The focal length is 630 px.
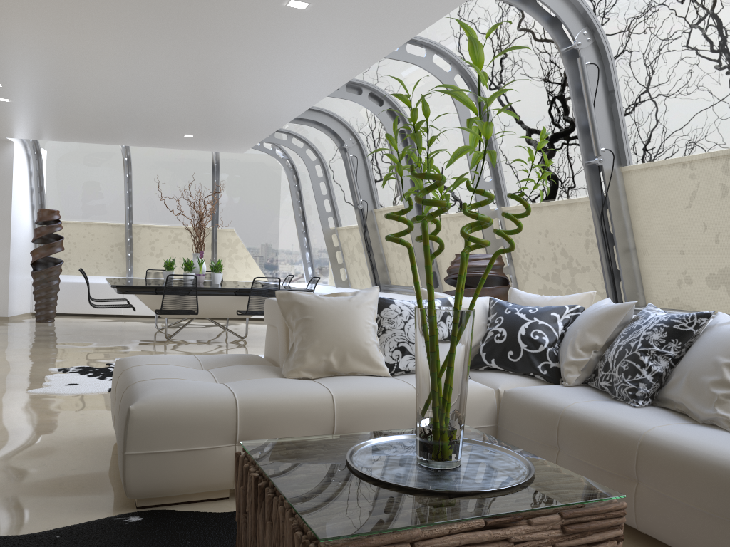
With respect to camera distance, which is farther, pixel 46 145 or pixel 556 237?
pixel 46 145

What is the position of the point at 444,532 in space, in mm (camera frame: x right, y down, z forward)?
(203, 662, 1616)

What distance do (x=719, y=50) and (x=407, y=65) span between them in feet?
10.8

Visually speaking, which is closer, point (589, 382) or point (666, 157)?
point (589, 382)

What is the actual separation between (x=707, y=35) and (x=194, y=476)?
4.02m

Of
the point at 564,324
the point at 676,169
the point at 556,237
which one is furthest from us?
the point at 556,237

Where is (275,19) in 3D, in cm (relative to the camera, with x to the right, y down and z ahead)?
(-67, -190, 473)

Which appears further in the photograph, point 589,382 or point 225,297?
point 225,297

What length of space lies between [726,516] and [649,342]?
3.13ft

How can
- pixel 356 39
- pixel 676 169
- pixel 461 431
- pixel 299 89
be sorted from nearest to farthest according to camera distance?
pixel 461 431 < pixel 676 169 < pixel 356 39 < pixel 299 89

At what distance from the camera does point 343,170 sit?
992 centimetres

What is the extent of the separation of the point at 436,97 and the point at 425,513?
19.2 ft

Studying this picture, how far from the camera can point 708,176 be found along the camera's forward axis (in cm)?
422

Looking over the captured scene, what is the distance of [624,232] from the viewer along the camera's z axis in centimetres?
494

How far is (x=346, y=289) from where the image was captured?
33.6 ft

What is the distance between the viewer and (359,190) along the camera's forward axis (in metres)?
9.04

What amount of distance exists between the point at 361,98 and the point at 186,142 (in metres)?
3.57

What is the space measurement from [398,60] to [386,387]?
4.42 meters

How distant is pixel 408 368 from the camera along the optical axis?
348cm

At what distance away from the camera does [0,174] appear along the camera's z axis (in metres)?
10.2

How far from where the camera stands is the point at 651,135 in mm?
4626

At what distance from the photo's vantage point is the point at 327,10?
4522 millimetres

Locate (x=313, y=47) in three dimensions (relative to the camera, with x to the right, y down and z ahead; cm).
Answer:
(-43, -190, 530)
